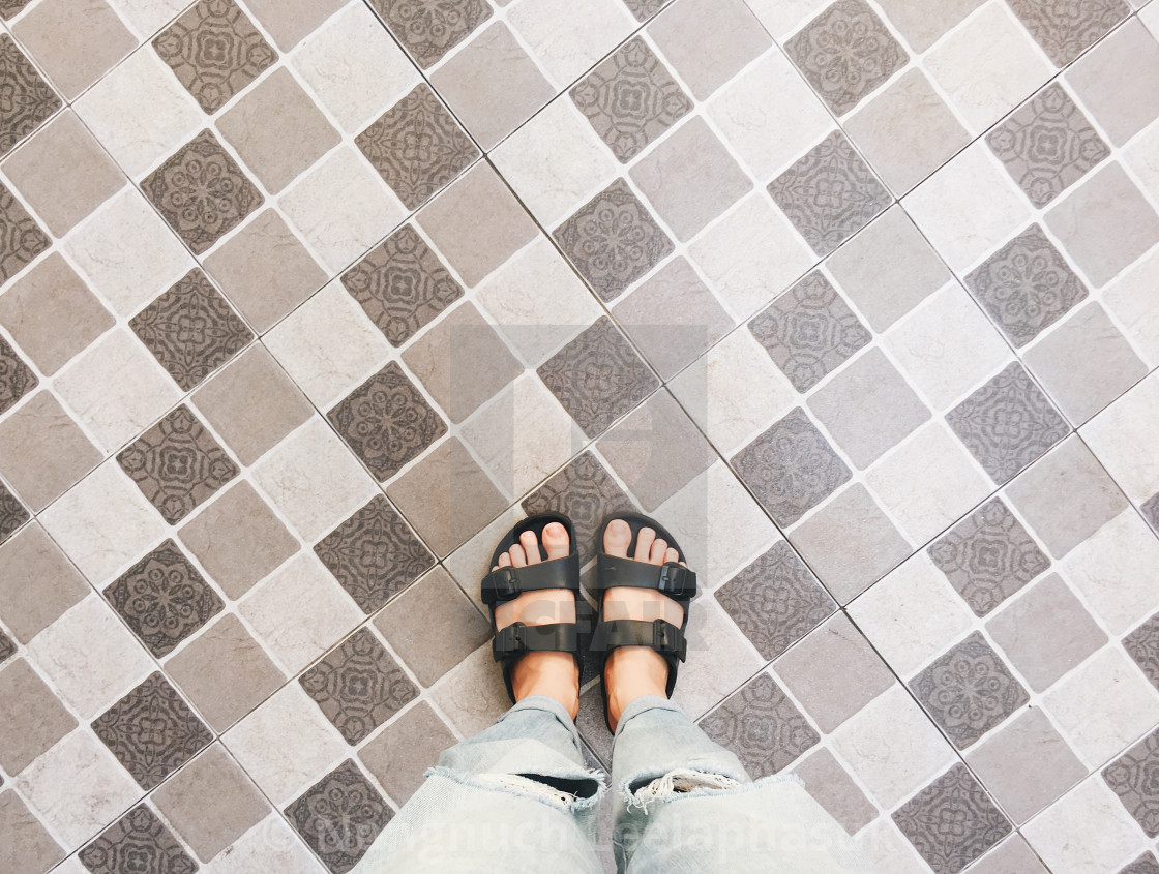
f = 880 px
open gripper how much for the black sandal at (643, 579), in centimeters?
about 11 centimeters
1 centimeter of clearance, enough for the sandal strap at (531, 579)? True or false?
false
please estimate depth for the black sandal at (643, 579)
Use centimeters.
about 96 centimeters
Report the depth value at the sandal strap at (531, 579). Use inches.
about 38 inches
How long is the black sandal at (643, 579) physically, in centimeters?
about 24 centimeters
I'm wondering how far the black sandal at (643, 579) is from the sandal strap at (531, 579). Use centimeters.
about 12 centimeters
